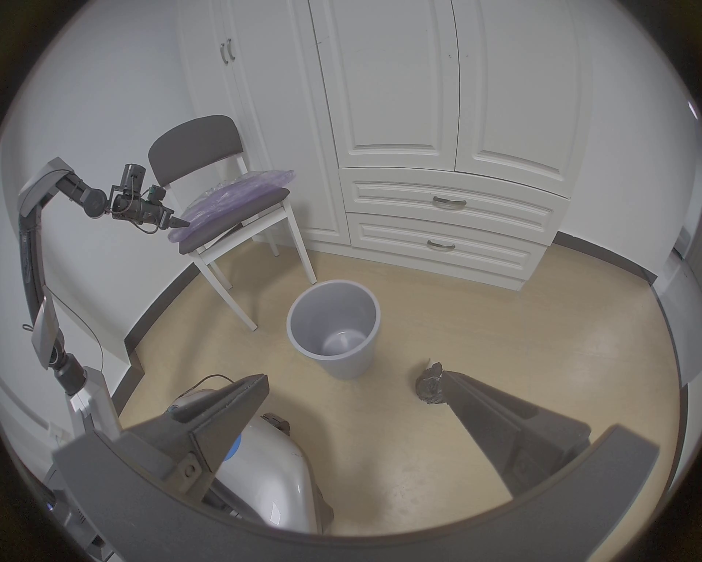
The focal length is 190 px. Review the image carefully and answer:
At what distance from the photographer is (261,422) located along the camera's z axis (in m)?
0.295

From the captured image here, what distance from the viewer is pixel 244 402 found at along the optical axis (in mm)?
61

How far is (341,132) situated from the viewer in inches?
20.97

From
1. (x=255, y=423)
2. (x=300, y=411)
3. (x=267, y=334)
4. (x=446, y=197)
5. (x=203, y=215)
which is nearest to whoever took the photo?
(x=255, y=423)

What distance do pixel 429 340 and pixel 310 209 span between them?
734 mm

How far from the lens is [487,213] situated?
518 millimetres

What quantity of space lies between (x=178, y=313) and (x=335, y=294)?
1.015 m

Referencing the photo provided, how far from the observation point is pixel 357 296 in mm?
523

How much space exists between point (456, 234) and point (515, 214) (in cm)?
21.7

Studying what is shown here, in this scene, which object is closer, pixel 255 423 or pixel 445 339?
pixel 255 423

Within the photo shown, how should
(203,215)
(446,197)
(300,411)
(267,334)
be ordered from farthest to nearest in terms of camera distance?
(267,334) → (446,197) → (300,411) → (203,215)

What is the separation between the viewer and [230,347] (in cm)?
67.7

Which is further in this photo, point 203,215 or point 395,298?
point 395,298

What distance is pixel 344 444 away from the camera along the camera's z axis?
41.8 centimetres

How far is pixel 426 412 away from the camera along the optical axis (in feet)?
1.470

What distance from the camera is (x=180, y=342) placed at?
716 mm

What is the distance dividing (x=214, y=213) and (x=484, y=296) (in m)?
1.005

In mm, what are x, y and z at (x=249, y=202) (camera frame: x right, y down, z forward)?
(-305, -237, 505)

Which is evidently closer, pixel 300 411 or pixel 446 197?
pixel 300 411

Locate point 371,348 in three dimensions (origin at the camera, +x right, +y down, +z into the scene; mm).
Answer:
(50, 162, 445)

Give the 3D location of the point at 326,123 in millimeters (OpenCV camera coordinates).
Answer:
(-83, -530, 522)

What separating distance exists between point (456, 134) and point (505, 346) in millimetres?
694

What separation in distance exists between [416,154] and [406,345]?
61.4 centimetres
